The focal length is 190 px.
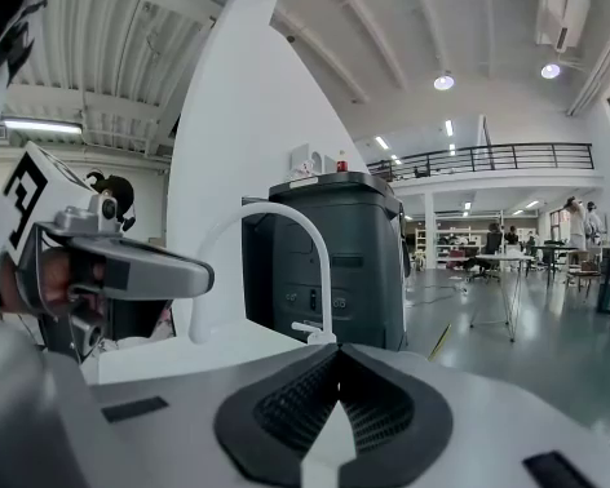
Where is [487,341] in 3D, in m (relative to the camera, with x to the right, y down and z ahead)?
(1.394, 0.774, 1.005)

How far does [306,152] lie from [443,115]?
4807 millimetres

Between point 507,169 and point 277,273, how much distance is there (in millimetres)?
5837

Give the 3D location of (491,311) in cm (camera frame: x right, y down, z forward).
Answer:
(202.8, 75.7, 147.7)

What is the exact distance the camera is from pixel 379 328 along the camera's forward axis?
25.83 inches

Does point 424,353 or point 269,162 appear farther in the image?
point 269,162

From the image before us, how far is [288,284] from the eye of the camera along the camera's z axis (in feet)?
2.777

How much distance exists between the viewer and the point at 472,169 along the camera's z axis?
3860 mm

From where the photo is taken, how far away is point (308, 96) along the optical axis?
2.307 meters

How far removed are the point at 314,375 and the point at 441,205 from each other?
21.551 feet

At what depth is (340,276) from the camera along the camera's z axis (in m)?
0.706

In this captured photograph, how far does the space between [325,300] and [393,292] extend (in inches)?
20.68

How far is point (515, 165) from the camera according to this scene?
3.011 m

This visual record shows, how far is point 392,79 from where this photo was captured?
4.052 m

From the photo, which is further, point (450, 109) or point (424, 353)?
point (450, 109)

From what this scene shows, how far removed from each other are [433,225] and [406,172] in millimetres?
1908

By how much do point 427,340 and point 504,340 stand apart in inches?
26.03

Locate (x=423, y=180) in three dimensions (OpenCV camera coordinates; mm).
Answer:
(3263, -1858, 4709)

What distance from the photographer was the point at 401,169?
5.345m

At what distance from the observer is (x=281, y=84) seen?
191.3 cm

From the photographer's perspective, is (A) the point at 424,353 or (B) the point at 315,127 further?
(B) the point at 315,127

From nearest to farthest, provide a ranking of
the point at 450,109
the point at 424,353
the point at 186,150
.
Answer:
the point at 186,150, the point at 424,353, the point at 450,109

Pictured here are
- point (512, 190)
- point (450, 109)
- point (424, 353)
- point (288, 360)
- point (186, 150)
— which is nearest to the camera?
point (288, 360)
